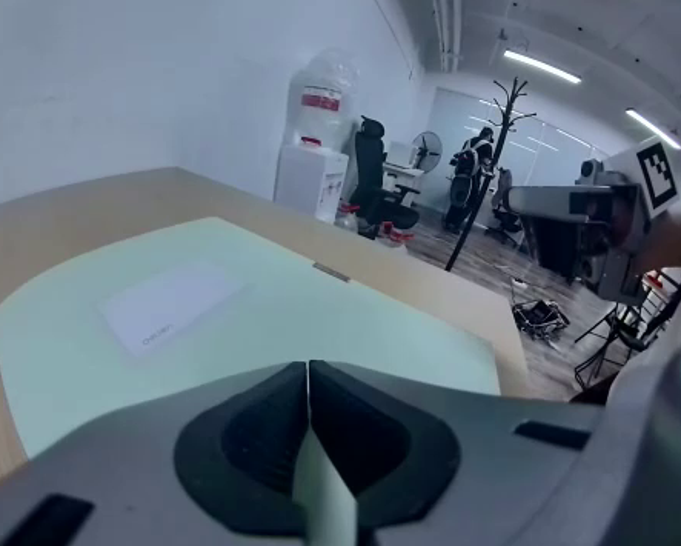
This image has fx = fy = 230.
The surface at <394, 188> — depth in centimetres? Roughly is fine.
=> 248 centimeters
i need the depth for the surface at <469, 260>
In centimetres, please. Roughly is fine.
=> 266 centimeters
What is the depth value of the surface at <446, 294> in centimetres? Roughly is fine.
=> 36 centimeters
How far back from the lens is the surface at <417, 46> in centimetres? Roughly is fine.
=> 235 centimeters
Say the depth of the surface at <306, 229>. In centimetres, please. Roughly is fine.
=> 44 centimeters
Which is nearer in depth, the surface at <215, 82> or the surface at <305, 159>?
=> The surface at <215, 82>
